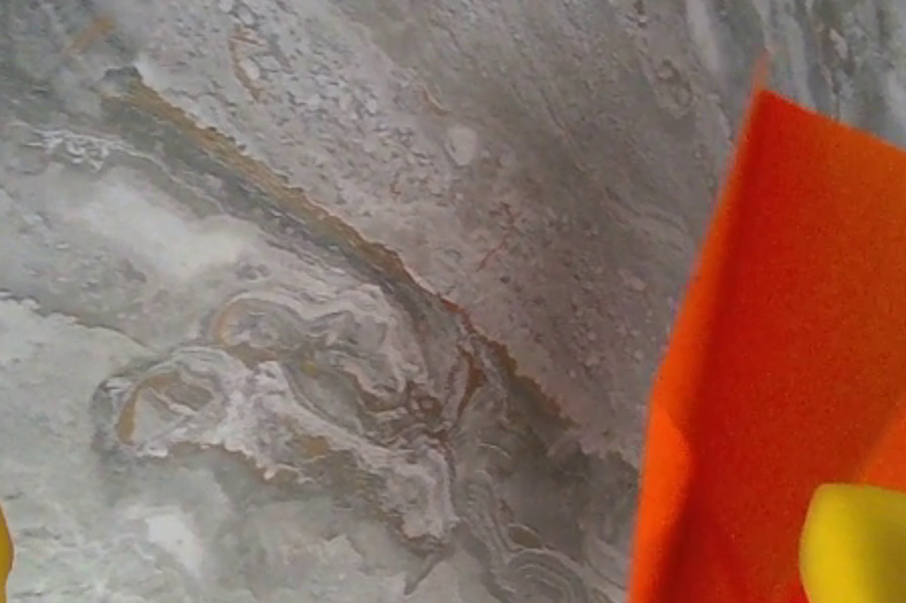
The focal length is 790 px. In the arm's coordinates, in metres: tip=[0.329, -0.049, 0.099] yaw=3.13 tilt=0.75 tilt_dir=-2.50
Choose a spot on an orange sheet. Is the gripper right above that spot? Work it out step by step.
Orange sheet: pixel (844, 337)
Going straight down, the gripper lands at: (151, 401)
Offset right in the image: about 0.117 m
Offset up in the image: about 0.012 m
Image right, in the arm's axes = (cos(yaw), sin(yaw)) = (cos(3.13), sin(3.13)) = (-1.000, 0.012)
Image up, in the arm's axes = (-sin(yaw), cos(yaw)) = (-0.012, -1.000)
Move = offset right * image right + offset up * image up = 0.117 * (-1.000, 0.012) + 0.012 * (-0.012, -1.000) = (-0.117, -0.011) m
Target = tip + move = (0.329, -0.049) + (-0.117, -0.011) = (0.212, -0.060) m
Distance to move = sqrt((-0.117)^2 + (-0.011)^2) = 0.118 m
Lined up (within 0.02 m)? 0.118 >= 0.02, so no
